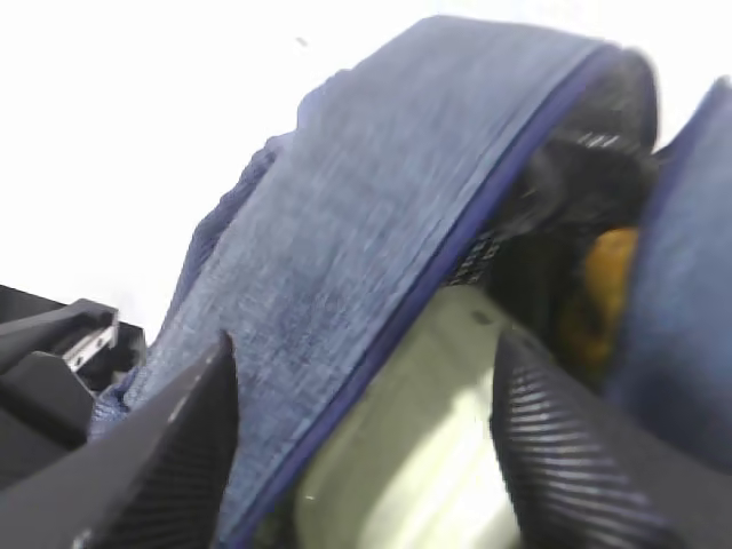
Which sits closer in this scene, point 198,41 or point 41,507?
point 41,507

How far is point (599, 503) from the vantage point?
7.1 centimetres

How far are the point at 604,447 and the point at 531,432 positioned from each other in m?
0.021

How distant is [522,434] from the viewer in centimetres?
10.1

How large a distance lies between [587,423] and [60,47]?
2.113 feet

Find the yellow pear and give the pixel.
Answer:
[601, 292]

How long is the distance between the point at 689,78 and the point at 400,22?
0.928ft

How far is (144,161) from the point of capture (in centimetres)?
65.8

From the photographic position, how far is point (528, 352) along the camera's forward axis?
106 mm

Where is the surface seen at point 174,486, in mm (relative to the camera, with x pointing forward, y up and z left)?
(85, -35, 29)

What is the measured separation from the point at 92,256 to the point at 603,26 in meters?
0.598

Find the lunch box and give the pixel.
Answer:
[400,459]

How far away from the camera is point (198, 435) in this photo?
3.76 inches

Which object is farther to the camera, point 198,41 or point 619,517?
point 198,41

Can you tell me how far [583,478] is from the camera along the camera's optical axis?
76 mm

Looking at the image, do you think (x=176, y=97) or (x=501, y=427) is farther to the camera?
(x=176, y=97)

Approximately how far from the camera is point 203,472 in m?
0.098

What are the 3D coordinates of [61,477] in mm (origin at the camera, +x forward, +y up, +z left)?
(71, -28, 39)

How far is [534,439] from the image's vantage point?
3.75 inches
